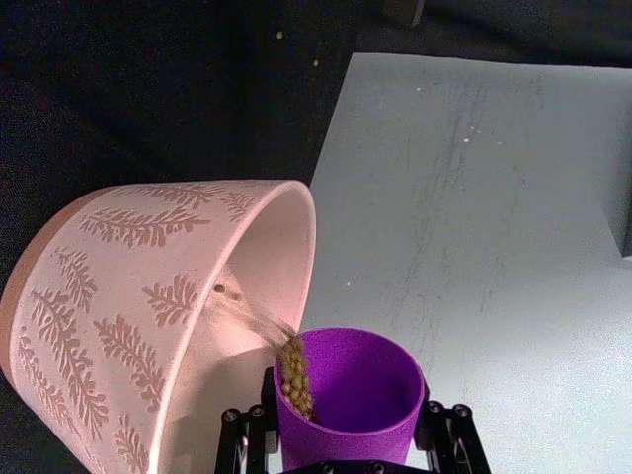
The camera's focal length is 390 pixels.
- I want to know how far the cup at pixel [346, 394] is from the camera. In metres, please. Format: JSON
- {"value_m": 0.165}
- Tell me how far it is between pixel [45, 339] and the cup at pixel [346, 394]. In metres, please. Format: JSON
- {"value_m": 0.112}
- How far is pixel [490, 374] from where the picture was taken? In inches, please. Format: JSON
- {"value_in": 25.7}
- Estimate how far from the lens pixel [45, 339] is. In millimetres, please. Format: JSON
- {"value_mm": 115}
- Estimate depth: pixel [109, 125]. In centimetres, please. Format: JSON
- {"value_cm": 15.4}
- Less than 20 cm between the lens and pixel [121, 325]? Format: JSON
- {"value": true}
